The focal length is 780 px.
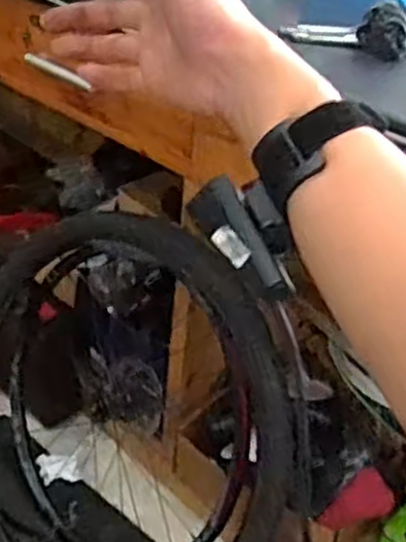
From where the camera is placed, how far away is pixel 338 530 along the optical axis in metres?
1.233

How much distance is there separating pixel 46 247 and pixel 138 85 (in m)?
1.035

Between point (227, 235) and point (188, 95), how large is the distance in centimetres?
9.8

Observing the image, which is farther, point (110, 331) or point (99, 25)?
point (110, 331)

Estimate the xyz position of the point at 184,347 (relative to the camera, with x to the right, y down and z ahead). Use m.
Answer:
(-0.030, 0.129, 1.359)

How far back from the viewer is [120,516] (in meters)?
1.353

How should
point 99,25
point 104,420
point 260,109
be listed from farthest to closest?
point 104,420 → point 99,25 → point 260,109

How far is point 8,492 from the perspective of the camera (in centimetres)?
145.1

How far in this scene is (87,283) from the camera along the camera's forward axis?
145.6 centimetres

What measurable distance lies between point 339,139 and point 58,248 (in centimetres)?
118.4

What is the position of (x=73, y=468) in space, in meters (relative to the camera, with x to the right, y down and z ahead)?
(-0.239, 0.362, 1.502)

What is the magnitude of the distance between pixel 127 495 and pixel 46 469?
0.228 meters

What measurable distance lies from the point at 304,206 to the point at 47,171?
1547mm

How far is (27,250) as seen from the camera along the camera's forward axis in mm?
1488

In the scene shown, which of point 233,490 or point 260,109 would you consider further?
point 233,490

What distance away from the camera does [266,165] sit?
0.385m

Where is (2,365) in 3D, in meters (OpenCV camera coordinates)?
(-0.375, 0.173, 1.500)

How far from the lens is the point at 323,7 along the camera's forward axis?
1418 mm

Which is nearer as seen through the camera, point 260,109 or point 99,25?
point 260,109

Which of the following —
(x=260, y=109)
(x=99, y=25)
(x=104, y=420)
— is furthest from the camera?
(x=104, y=420)

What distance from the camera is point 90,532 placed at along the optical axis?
4.432 ft

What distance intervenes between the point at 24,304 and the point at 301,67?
1.175 m

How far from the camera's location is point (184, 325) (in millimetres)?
1361
